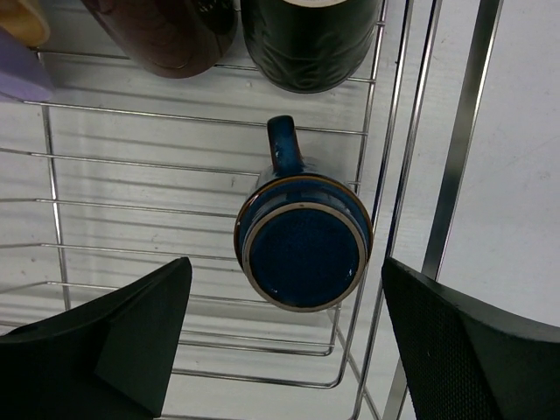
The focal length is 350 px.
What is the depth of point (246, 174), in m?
0.236
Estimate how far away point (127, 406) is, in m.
0.093
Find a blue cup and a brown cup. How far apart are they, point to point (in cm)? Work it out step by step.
Blue cup: at (304, 235), depth ≈ 13.8 cm
Brown cup: at (178, 38), depth ≈ 15.2 cm
Offset across the image ≈ 10.3 cm
Depth offset = 15.2 - 13.8 = 1.4 cm
Straight-line distance = sqrt(offset across the image^2 + depth offset^2) = sqrt(10.3^2 + 1.4^2) = 10.4 cm
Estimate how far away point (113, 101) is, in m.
0.224
